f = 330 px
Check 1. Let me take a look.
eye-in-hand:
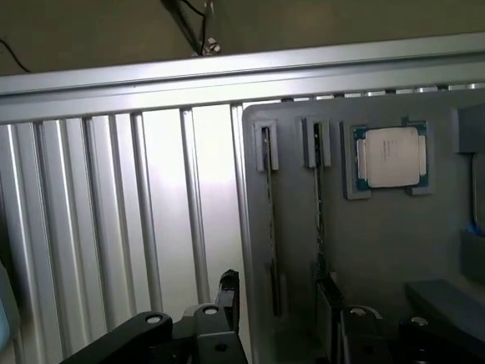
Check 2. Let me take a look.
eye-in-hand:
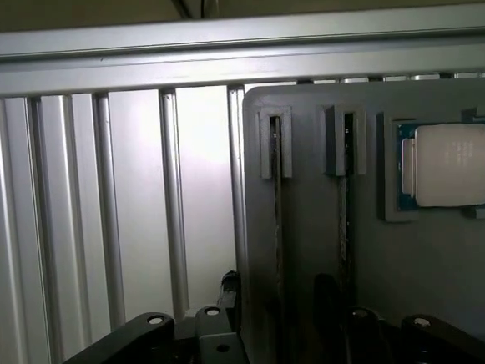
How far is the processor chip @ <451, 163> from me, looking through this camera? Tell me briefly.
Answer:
Maybe 16.5 centimetres.
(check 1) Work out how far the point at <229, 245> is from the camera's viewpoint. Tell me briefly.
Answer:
Somewhere near 26.5 centimetres.
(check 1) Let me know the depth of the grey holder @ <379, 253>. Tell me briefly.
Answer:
Estimated at 24.9 centimetres.
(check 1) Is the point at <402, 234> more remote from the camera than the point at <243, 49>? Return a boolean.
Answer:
false
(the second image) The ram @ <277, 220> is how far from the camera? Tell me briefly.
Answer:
Maybe 17.4 centimetres.
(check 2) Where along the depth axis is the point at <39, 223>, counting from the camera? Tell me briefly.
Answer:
About 19.9 centimetres from the camera.
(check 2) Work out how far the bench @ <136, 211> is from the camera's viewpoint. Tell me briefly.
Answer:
I'd estimate 19.7 centimetres.
